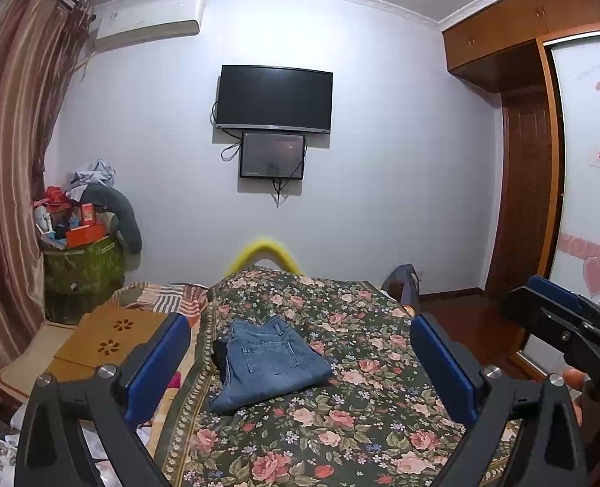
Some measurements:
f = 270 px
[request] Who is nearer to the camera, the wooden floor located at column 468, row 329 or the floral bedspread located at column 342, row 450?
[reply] The floral bedspread.
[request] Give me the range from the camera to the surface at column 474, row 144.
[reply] Around 1.86 m.
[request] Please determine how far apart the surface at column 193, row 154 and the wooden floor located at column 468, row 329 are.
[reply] Around 2.27 m.
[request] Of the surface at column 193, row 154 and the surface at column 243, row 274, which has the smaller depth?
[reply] The surface at column 243, row 274.
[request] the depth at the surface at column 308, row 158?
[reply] Around 1.66 m.
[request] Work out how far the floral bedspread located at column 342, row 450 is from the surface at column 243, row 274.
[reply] Around 0.79 m.
